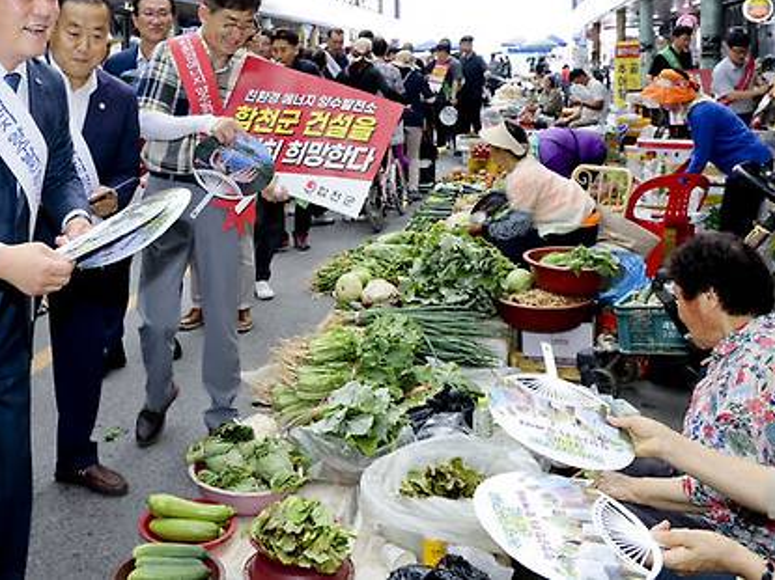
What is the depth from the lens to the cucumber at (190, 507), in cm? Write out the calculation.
Edge pixels: (146, 504), (234, 511)
True size parallel to the image plane ≈ 26.7 cm
Apparent size = √((234 − 146)² + (511 − 504)²) = 88 px
Focal length ≈ 1030 px
Distance from the camera = focal length × true size / apparent size = 1030 × 26.7 / 88 = 312.5 cm
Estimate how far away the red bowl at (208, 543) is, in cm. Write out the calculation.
Edge pixels: (137, 526), (236, 532)
True size parallel to the image plane ≈ 29.6 cm
Apparent size = √((236 − 137)² + (532 − 526)²) = 99 px
Distance from the camera = focal length × true size / apparent size = 1030 × 29.6 / 99 = 308.0 cm
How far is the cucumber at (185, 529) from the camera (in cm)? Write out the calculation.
Edge pixels: (147, 527), (222, 530)
True size parallel to the image plane ≈ 22.2 cm
Apparent size = √((222 − 147)² + (530 − 527)²) = 75 px
Distance from the camera = focal length × true size / apparent size = 1030 × 22.2 / 75 = 304.9 cm
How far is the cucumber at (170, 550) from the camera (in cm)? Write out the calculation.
Edge pixels: (131, 551), (208, 552)
True size parallel to the image plane ≈ 21.0 cm
Apparent size = √((208 − 131)² + (552 − 551)²) = 77 px
Distance from the camera = focal length × true size / apparent size = 1030 × 21.0 / 77 = 280.9 cm
